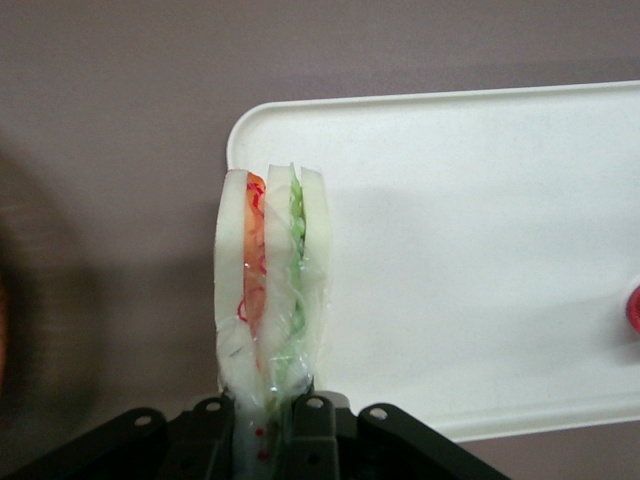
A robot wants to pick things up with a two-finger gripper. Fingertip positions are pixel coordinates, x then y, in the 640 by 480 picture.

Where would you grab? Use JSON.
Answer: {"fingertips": [[324, 74], [328, 130]]}

